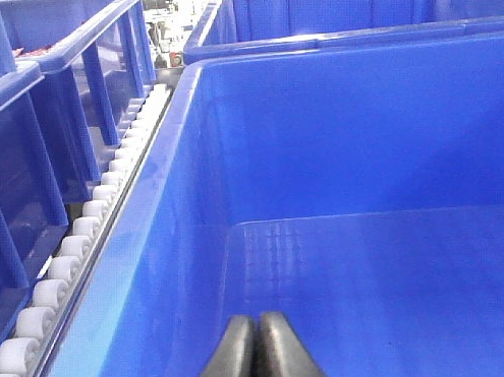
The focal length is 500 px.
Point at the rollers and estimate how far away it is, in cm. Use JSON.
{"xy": [54, 285], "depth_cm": 44.5}
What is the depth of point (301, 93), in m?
0.424
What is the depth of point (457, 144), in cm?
44.5
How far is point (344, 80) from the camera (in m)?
0.417
